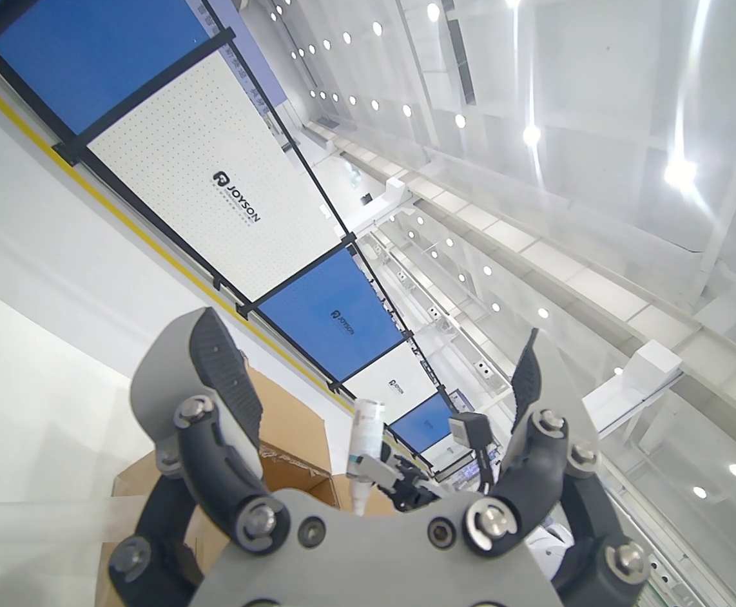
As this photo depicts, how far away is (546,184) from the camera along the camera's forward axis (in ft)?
18.593

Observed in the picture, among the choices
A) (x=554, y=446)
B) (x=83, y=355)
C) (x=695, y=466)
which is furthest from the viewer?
(x=695, y=466)

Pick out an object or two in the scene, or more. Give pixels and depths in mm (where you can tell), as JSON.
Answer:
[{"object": "box", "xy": [291, 414], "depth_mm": 563}, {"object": "bottle", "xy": [366, 434]}]

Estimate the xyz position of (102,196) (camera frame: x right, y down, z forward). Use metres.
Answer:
(-1.616, -0.654, 1.859)

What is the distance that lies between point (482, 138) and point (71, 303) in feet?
22.859

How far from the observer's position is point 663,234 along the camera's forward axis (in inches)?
170.81

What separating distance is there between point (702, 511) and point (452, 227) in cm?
809.9

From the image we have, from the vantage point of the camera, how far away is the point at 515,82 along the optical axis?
4.916 metres

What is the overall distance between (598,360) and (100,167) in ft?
24.780

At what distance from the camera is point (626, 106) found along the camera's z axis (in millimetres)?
3864

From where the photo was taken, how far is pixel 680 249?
4.182 metres

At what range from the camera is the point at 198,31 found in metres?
1.724

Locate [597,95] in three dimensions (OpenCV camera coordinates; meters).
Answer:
(3.213, -2.954, 4.093)

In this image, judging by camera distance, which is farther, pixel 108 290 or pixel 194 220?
pixel 194 220

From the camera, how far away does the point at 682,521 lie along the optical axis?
5181 millimetres

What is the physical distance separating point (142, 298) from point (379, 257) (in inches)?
295.33

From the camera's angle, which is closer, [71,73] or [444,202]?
[71,73]

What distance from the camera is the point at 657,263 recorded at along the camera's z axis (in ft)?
15.032
